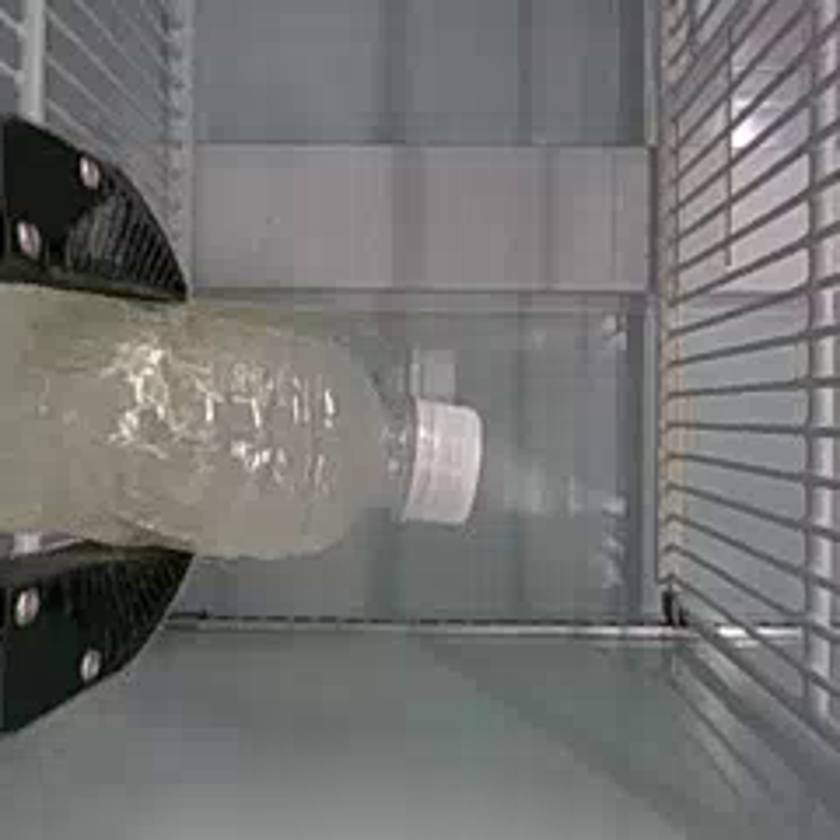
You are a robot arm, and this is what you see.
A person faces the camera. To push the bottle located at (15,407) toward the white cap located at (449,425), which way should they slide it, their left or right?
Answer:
left
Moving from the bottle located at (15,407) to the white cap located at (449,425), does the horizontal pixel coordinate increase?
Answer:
yes
